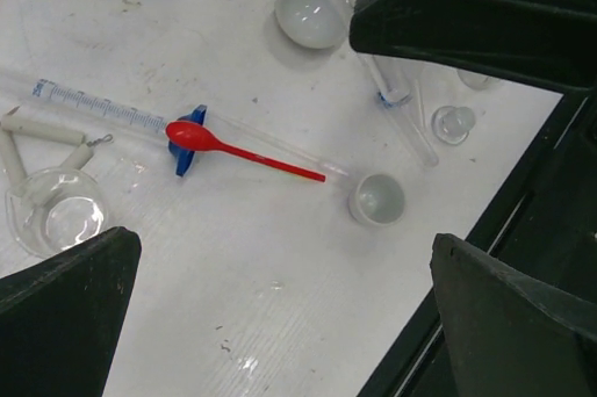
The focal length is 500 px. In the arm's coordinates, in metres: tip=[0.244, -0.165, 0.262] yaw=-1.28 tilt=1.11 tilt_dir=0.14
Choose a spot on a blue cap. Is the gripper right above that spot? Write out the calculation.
Blue cap: at (184, 154)
Going straight down, the gripper lands at: (201, 271)
Error right in the picture ≈ -0.020 m
Error up in the picture ≈ 0.080 m
Picture right, in the arm's axes = (cos(yaw), sin(yaw)) = (cos(-1.28), sin(-1.28)) = (0.287, -0.958)
Picture up, in the arm's axes = (-sin(yaw), cos(yaw)) = (0.958, 0.287)
Move = error right × picture right + error up × picture up = -0.020 × (0.287, -0.958) + 0.080 × (0.958, 0.287) = (0.071, 0.042) m
New position = tip + move = (0.244, -0.165) + (0.071, 0.042) = (0.315, -0.123) m
Distance to move = √(0.071² + 0.042²) = 0.082 m
Lined up (within 0.02 m)? 0.082 ≥ 0.02, so no
